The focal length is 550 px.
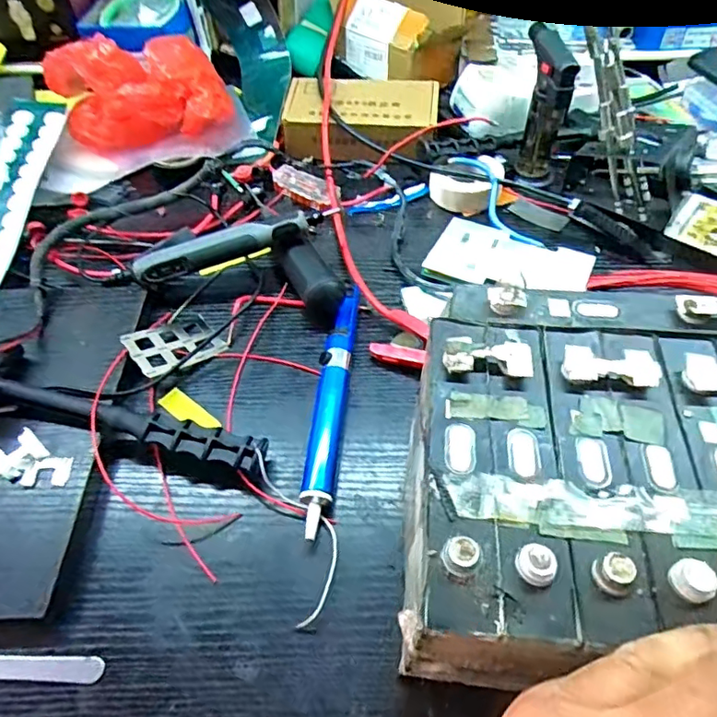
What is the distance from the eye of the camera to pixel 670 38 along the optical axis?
0.59m

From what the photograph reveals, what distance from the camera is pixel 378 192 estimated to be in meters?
0.50

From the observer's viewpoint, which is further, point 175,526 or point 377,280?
point 377,280

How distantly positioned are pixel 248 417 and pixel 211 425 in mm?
27

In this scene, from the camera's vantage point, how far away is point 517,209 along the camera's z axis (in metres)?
0.49

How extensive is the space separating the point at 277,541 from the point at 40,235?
0.32 meters

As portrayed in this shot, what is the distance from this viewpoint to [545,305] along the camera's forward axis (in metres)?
0.29

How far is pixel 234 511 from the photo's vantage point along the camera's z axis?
324 mm

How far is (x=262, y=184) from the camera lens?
51.5cm

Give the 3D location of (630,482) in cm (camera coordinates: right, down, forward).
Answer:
(11.3, 5.2, 22.7)

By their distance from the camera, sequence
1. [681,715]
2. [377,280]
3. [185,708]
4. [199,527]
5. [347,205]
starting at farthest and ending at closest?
[347,205] > [377,280] > [199,527] > [185,708] > [681,715]

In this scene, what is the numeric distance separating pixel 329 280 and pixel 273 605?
220mm

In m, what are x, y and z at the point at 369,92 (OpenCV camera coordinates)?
(0.011, -0.264, 0.542)

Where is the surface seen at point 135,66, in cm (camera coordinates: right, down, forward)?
(-20.8, -27.2, 50.8)

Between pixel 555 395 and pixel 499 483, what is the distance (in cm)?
5.5

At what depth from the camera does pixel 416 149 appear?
50.8 cm

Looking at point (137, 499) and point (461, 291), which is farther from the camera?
point (137, 499)

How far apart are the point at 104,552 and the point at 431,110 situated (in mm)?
470

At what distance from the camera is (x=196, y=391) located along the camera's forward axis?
0.39 m

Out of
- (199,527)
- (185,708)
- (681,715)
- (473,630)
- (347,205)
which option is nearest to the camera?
(681,715)

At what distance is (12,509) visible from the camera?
31.1cm

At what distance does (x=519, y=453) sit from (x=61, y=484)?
26.2 centimetres
